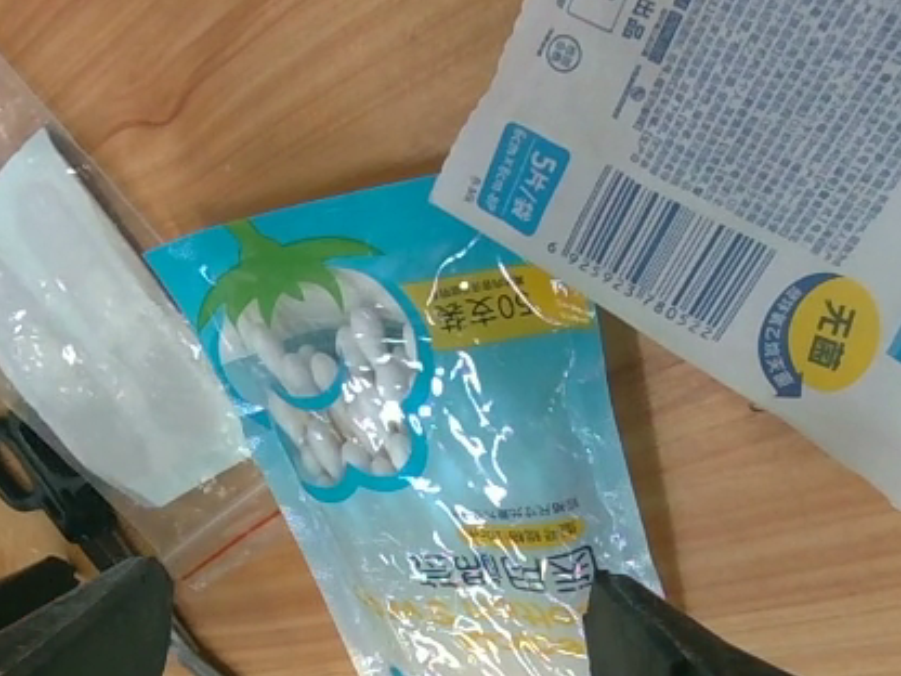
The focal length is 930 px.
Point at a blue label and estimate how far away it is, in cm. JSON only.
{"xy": [531, 161], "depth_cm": 13.8}
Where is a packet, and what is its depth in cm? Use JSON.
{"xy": [403, 352], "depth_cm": 17.9}
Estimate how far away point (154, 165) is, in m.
0.20
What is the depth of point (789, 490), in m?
0.17
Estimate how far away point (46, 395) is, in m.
0.25
